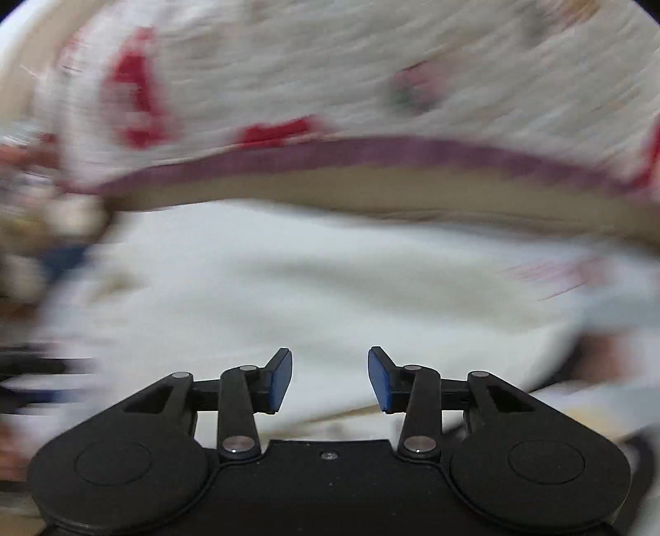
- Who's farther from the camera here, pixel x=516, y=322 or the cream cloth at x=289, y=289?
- the cream cloth at x=289, y=289
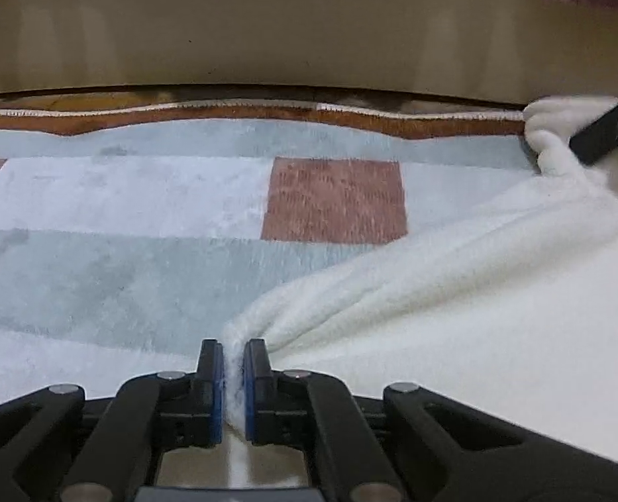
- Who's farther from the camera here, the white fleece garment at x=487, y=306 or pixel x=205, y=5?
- pixel x=205, y=5
